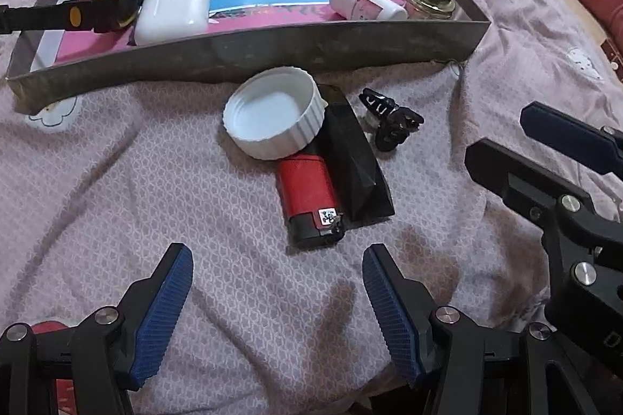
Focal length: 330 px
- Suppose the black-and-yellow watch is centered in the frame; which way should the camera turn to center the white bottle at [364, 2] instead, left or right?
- Right
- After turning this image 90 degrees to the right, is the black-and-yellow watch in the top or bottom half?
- Top
